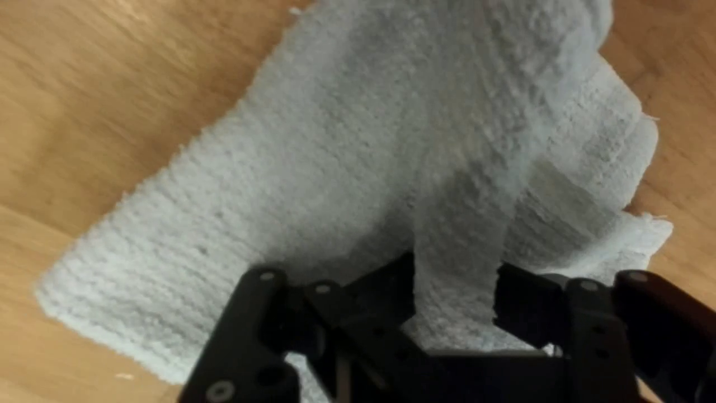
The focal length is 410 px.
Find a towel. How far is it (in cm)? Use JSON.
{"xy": [436, 132], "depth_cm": 12.8}
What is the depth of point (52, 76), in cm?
11.3
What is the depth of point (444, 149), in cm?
12.7
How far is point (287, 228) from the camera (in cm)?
13.2
